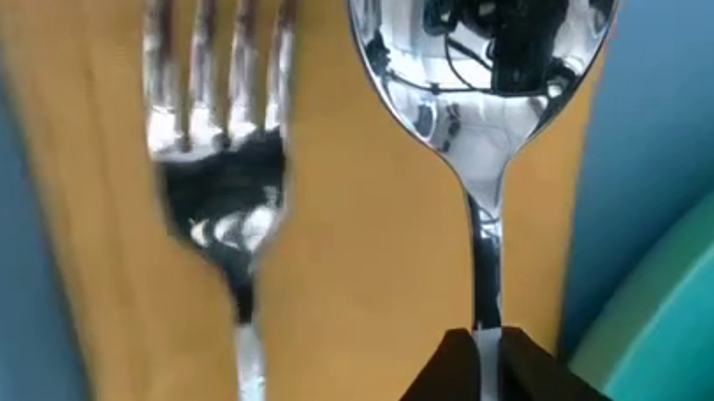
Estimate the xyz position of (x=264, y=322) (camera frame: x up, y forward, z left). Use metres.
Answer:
(-0.029, 0.136, 0.021)

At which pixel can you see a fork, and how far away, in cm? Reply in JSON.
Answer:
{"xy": [224, 155], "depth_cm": 12.0}

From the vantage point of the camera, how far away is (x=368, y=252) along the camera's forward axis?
138 mm

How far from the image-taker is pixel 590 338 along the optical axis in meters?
0.16

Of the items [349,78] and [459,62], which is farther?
[349,78]

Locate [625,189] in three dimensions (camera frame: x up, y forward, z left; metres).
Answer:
(0.004, 0.161, -0.079)

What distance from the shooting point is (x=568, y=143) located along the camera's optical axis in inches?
5.70

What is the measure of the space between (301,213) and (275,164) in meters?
0.01

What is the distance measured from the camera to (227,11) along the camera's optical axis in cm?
11.2

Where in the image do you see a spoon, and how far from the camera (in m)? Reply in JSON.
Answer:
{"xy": [486, 32], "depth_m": 0.093}

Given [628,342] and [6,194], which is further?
[628,342]

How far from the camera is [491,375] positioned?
8.7 cm

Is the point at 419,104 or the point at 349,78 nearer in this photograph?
the point at 419,104

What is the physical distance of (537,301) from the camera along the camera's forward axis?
0.16 meters

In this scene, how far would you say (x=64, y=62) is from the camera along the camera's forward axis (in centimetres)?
10.6

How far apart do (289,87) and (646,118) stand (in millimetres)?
101

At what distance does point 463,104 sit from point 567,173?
2.54 inches

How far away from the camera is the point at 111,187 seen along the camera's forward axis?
116 mm
